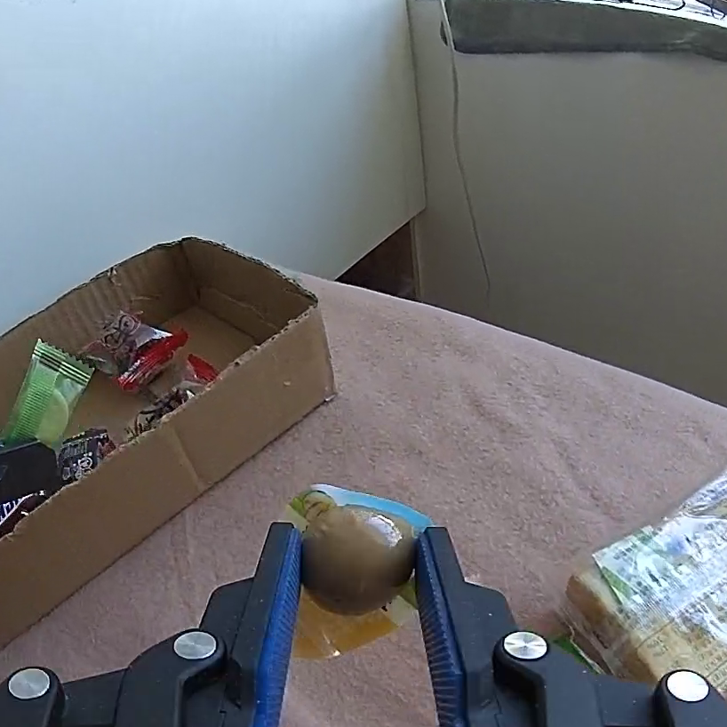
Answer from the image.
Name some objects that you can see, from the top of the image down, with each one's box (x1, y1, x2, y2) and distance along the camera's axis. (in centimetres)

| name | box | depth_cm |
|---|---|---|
| red candy wrapper | [79, 310, 188, 392] | 32.0 |
| red candy wrapper | [125, 355, 218, 439] | 29.7 |
| yellow plastic snack package | [284, 484, 431, 659] | 11.3 |

